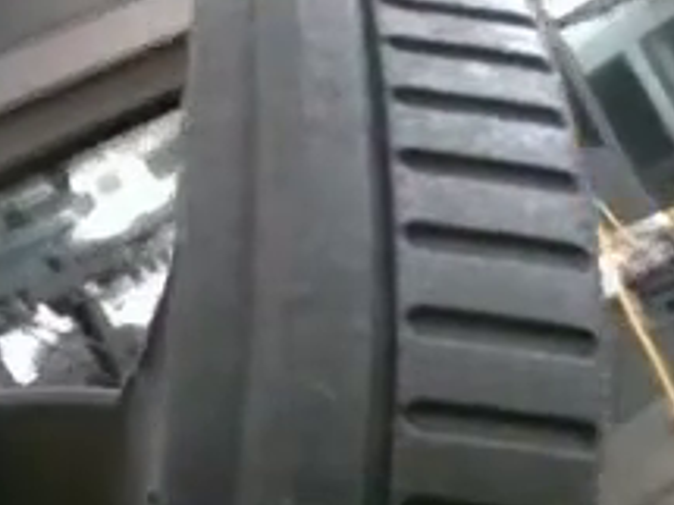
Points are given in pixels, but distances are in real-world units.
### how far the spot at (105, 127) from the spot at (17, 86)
roughly 0.33 m

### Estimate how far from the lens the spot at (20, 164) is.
It's 3.30 m away.

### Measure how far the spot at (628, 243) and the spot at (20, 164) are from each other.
The distance is about 1.96 m.

